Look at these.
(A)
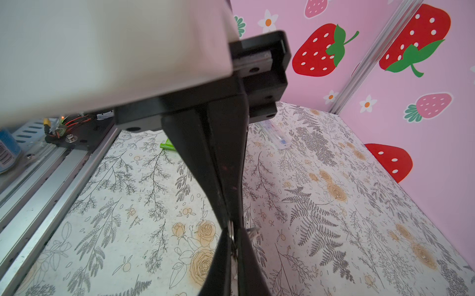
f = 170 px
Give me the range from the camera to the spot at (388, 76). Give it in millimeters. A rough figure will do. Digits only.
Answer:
565
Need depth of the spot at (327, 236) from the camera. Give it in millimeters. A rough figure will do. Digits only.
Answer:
291
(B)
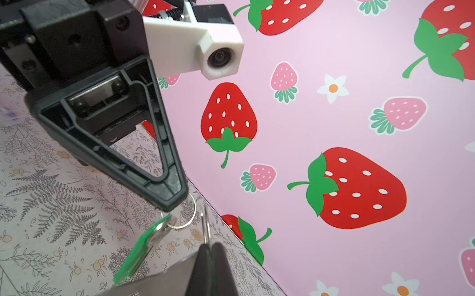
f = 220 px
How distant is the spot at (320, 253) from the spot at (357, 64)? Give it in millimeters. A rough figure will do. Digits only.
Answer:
416
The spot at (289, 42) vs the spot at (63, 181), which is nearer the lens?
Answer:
spot at (63, 181)
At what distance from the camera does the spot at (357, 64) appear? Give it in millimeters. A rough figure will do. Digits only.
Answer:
515
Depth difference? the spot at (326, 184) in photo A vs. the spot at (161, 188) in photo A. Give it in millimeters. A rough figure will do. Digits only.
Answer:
112
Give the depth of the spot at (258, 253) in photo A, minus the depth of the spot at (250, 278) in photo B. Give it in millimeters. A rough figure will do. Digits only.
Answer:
-252
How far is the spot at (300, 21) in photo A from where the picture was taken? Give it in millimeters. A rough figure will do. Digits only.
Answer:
539
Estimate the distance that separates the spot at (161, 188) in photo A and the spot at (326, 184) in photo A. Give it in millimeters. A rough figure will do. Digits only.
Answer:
352
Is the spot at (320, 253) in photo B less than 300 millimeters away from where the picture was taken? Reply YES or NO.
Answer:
NO.
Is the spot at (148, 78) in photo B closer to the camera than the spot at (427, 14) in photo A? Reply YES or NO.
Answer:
YES.
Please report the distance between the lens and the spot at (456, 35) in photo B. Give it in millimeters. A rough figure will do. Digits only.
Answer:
460
